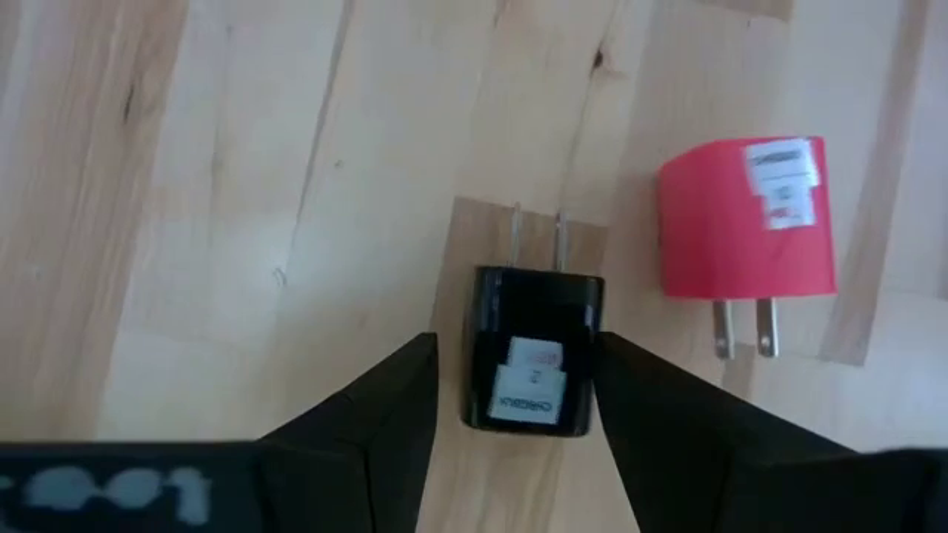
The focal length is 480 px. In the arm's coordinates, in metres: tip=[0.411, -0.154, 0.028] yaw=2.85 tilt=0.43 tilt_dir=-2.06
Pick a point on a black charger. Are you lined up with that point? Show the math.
Black charger: pixel (538, 348)
Spot straight below the gripper: (519, 353)
Gap right in the picture ~ 0.005 m
Gap up in the picture ~ 0.000 m
Picture right, in the arm's axes = (cos(yaw), sin(yaw)) = (cos(2.85), sin(2.85)) = (-0.958, 0.287)
Picture up, in the arm's axes = (-sin(yaw), cos(yaw)) = (-0.287, -0.958)
Move = gap right * picture right + gap up * picture up = 0.005 * (-0.958, 0.287) + 0.000 * (-0.287, -0.958) = (-0.005, 0.001) m
New position = tip + move = (0.411, -0.154) + (-0.005, 0.001) = (0.406, -0.153) m
Length of the move = sqrt((-0.005)**2 + 0.001**2) = 0.005 m
Lined up (within 0.02 m)? 0.005 < 0.02, so yes
